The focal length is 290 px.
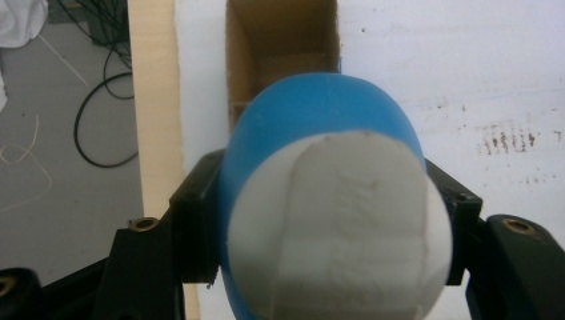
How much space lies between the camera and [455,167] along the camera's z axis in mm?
390

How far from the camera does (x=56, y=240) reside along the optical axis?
1.179 meters

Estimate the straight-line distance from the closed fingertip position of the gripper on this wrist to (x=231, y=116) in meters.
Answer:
0.157

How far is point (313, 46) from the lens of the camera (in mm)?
379

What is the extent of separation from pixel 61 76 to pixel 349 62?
4.140 feet

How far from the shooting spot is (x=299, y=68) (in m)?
0.406

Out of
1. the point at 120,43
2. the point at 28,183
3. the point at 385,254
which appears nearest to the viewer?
the point at 385,254

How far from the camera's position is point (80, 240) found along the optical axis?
3.830 ft

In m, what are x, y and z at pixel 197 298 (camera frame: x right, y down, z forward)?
(-0.127, 0.205, 0.430)

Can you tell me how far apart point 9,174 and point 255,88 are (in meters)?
1.378

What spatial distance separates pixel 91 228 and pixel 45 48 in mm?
755

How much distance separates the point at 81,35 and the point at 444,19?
1.312 metres

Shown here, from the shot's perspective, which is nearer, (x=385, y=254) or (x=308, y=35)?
(x=385, y=254)

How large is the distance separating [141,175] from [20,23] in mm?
1171

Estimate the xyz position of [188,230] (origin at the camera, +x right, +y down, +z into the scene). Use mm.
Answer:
(-25, 19, 78)

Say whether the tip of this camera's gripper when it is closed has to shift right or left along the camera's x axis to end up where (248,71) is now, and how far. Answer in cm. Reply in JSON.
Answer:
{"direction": "left", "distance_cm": 5.0}

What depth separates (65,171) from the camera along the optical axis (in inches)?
46.07

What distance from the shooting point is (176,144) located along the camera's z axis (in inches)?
17.79

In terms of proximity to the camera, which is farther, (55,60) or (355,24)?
(55,60)

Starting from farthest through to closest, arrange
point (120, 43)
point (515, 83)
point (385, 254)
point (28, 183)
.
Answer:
point (28, 183), point (120, 43), point (515, 83), point (385, 254)

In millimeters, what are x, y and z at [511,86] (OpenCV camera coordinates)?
(304, -99, 382)

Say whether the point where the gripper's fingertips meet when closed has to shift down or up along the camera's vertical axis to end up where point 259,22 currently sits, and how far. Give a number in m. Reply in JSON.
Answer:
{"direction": "up", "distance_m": 0.156}

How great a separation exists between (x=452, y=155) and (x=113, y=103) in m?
1.192

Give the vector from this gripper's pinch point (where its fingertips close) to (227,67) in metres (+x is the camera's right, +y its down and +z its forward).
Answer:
(-0.058, -0.089, 0.140)

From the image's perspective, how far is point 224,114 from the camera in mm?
427

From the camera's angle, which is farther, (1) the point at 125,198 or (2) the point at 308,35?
(1) the point at 125,198

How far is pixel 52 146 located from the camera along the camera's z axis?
1175mm
